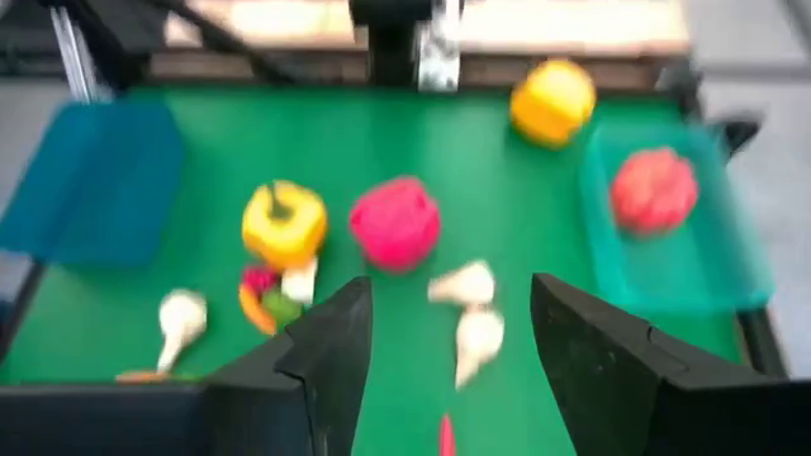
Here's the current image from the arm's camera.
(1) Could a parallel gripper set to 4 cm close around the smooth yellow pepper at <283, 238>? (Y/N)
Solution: N
